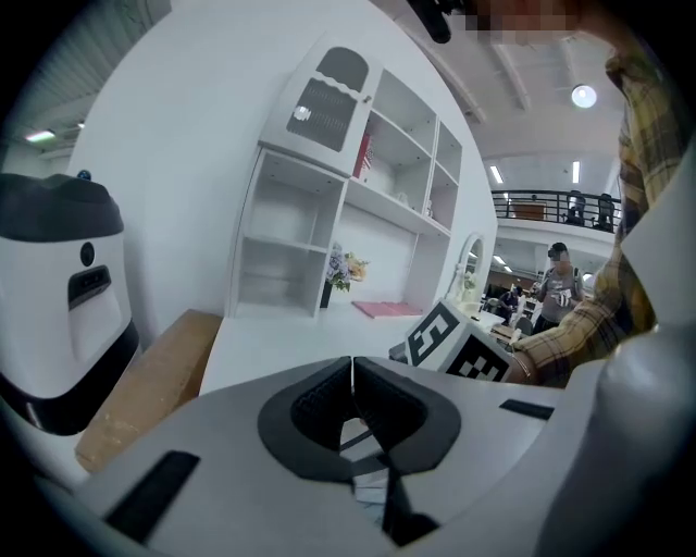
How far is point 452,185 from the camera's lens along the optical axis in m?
0.801

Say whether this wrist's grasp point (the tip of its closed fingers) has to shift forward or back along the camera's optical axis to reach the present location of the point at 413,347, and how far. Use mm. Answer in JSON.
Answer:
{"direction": "forward", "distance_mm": 24}

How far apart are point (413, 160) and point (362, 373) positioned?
957mm

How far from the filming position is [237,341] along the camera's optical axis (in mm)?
333

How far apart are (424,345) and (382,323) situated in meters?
0.578

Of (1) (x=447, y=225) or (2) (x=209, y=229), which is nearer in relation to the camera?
(2) (x=209, y=229)

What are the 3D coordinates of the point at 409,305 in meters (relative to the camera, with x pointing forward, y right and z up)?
(1.037, 0.399, -0.178)

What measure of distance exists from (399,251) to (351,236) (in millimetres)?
354

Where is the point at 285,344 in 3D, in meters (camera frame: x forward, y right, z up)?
(0.380, -0.159, -0.166)

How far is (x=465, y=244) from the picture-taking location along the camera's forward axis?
4.654 feet

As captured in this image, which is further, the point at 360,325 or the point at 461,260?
the point at 461,260

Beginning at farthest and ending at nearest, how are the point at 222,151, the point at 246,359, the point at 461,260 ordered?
1. the point at 461,260
2. the point at 222,151
3. the point at 246,359

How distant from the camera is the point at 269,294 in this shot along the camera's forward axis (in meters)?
0.657

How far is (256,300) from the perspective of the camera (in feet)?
1.846

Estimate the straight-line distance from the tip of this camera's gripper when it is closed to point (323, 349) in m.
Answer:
0.327

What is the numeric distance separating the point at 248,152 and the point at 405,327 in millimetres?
979

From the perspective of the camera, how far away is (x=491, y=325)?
1123 mm

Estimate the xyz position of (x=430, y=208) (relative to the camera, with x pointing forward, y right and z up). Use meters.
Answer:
(0.873, 0.481, 0.416)

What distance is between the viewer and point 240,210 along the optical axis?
1.217ft

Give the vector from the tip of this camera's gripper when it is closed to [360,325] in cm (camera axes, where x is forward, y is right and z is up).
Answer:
(50.2, 3.6, -12.9)

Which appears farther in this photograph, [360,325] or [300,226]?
[300,226]

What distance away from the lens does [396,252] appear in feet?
3.222

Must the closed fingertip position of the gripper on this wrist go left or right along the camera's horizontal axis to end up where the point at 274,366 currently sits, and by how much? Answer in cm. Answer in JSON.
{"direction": "left", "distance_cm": 16.0}

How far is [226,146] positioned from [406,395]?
857 millimetres

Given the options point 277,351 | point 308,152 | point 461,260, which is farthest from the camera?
point 461,260

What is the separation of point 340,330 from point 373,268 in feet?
1.588

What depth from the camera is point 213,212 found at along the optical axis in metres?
0.498
